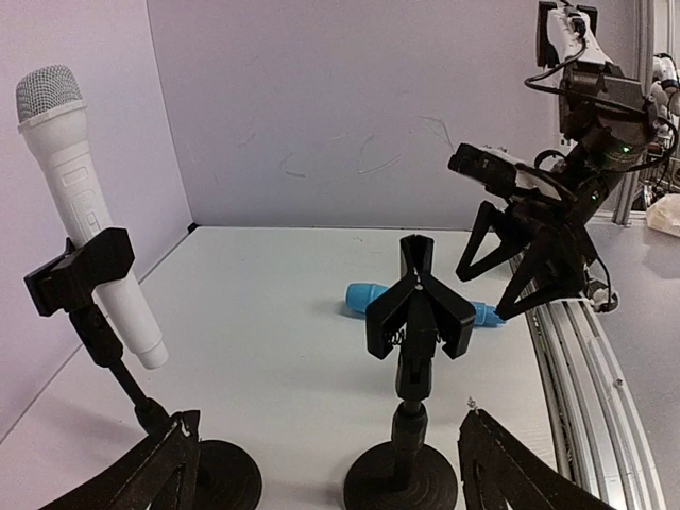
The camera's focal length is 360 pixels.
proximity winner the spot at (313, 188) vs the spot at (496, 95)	the spot at (496, 95)
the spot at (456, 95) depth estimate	62.8 cm
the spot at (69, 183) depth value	18.2 cm
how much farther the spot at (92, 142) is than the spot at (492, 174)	30.9 cm
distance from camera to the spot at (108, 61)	56.4 cm
